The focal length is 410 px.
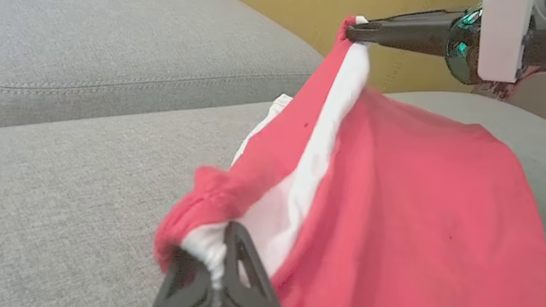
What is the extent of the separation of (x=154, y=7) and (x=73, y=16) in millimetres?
124

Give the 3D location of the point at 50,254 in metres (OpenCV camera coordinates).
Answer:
(-0.093, 0.042, 0.158)

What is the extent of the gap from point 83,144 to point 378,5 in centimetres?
56.1

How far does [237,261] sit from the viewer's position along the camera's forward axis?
8.5cm

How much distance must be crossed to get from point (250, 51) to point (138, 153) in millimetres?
360

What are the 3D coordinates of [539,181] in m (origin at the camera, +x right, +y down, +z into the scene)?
(0.220, 0.025, 0.368)

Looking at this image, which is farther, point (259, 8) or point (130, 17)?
point (259, 8)

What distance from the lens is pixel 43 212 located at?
0.179 metres

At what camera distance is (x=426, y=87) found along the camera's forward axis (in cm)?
73.7

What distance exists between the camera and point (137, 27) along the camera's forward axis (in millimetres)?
505

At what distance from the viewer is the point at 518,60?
0.803 ft

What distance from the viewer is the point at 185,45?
0.516m

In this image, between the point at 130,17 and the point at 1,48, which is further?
the point at 130,17

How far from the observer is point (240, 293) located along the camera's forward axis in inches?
3.00

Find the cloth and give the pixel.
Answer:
[418, 238]

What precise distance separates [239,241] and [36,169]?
0.548 feet

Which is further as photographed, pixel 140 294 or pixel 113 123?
pixel 113 123

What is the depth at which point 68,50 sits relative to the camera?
16.57 inches
